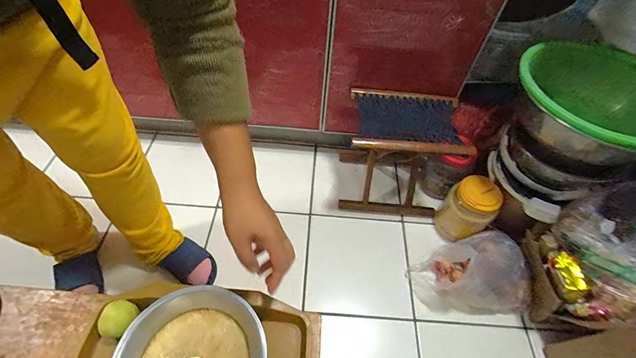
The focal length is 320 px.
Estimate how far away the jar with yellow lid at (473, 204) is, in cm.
93.4
